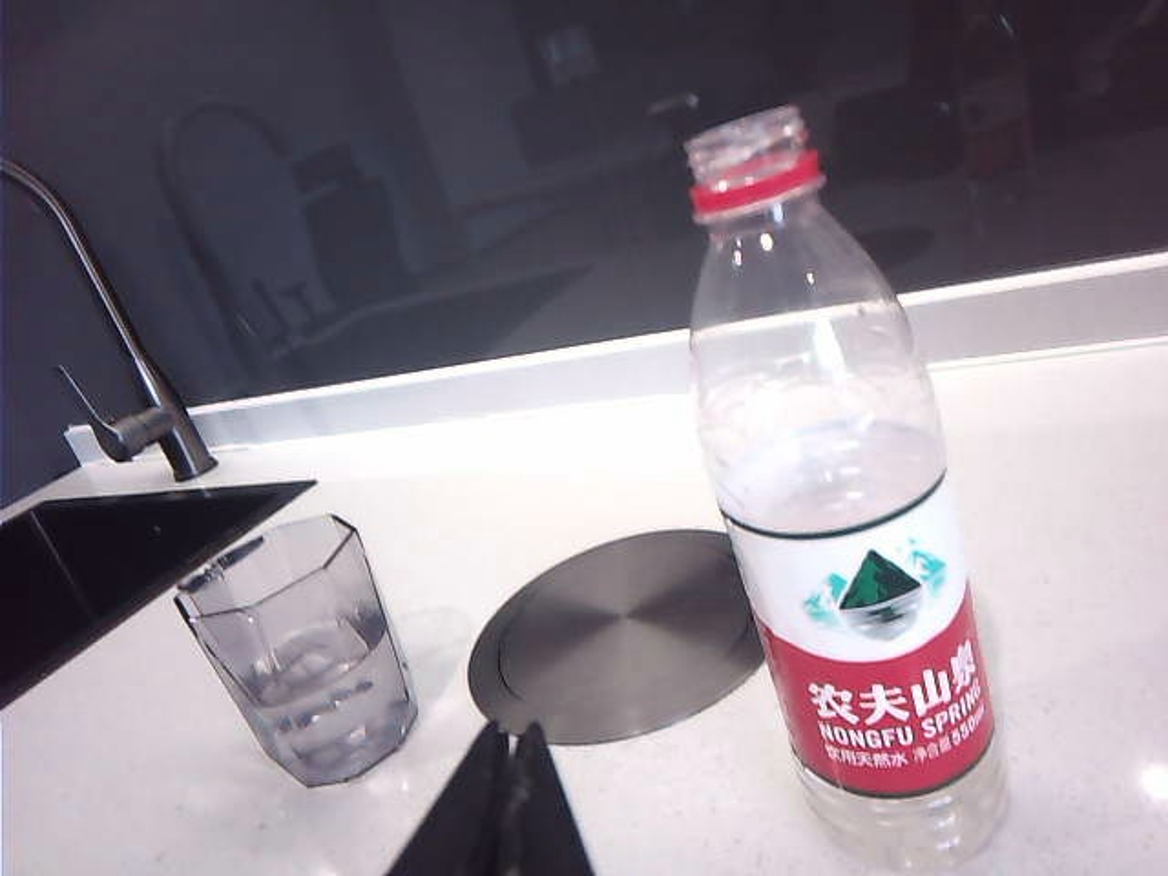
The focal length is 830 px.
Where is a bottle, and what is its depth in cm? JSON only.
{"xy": [816, 409], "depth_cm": 21.1}
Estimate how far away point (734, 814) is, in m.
0.300
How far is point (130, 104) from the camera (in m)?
0.875
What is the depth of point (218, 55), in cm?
80.1
